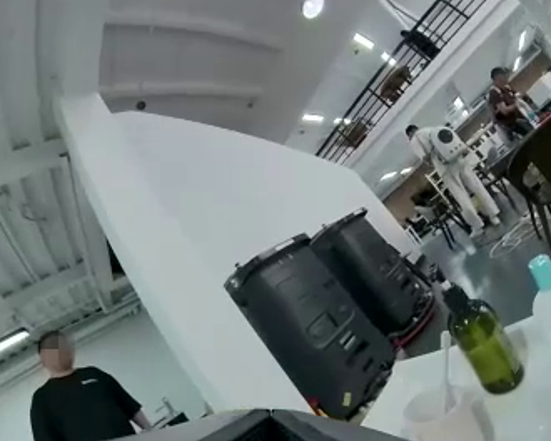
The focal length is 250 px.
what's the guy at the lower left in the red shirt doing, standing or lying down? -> Standing, but his shirt is black.
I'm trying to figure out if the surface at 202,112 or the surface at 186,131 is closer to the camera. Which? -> the surface at 186,131
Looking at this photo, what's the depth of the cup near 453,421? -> 0.7 feet
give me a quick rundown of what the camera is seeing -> A tilted view of an indoor workspace with a white partition and two large black containers or cases beside it. Bottles and a cup sit on a white surface at the lower right, and a person in a dark shirt is at the lower left. Further back there are more people, some chairs and a railing up high.
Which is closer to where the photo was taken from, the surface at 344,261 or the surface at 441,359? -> the surface at 441,359
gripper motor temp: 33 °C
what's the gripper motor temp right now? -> 33 °C
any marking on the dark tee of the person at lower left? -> Small white print on the chest
